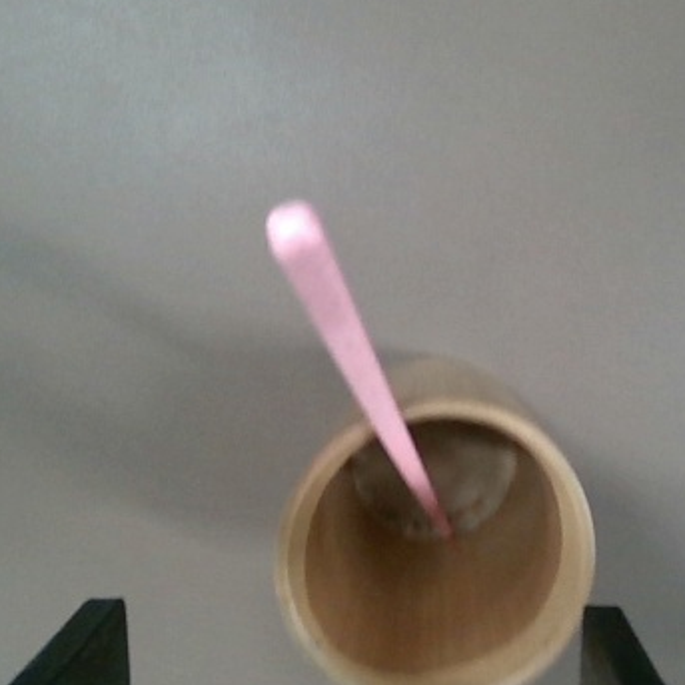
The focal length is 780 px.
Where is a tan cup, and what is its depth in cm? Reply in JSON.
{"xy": [438, 548], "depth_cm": 30.2}
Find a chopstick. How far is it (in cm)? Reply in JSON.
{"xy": [348, 348], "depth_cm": 13.6}
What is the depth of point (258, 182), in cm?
31.2
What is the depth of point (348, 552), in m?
0.27
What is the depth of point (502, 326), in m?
0.32
